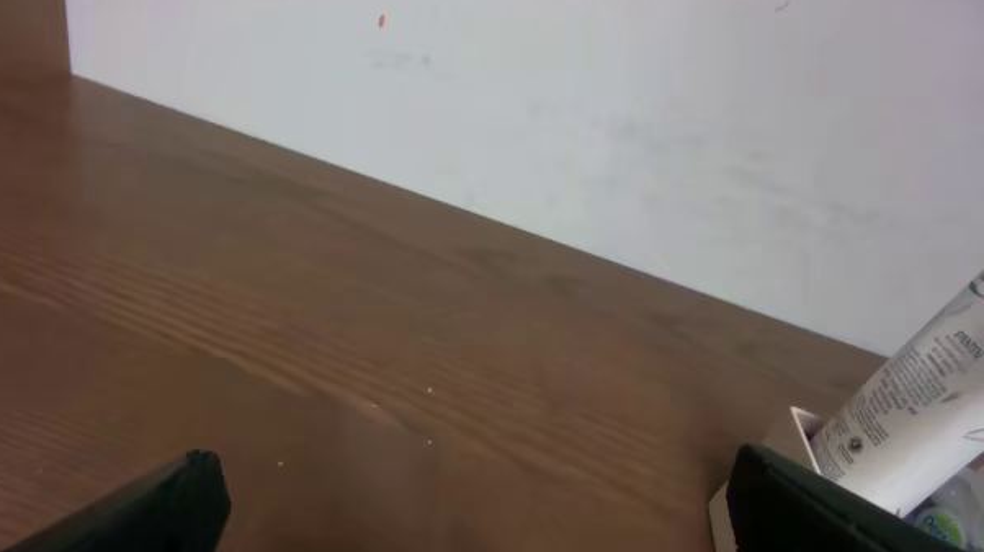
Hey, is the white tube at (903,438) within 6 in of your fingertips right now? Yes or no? No.
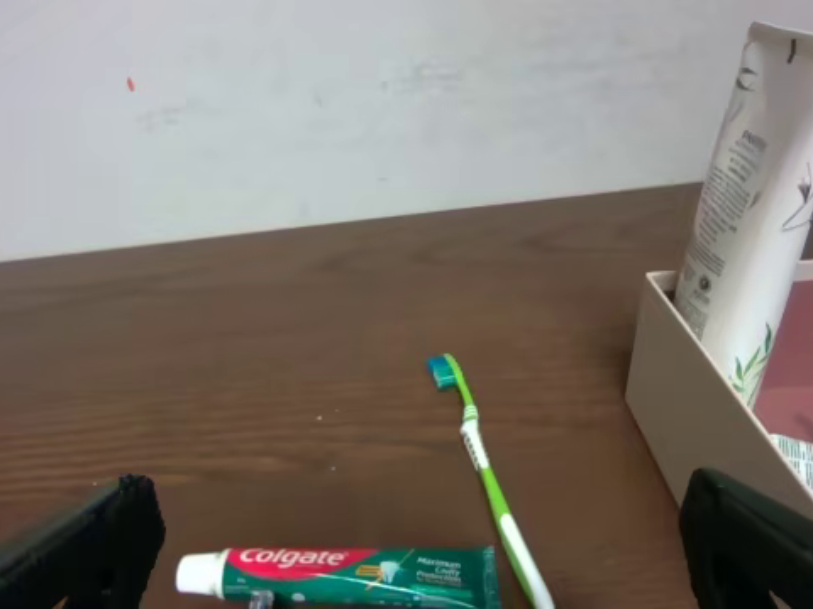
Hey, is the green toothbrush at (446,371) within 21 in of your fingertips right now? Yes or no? Yes.
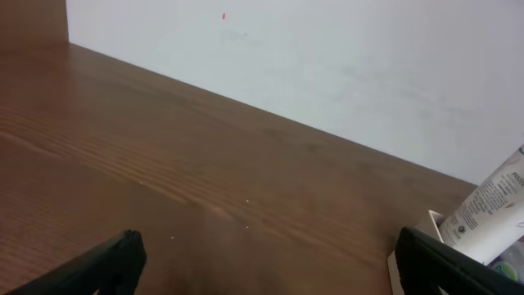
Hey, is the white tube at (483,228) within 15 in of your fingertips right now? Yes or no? Yes.
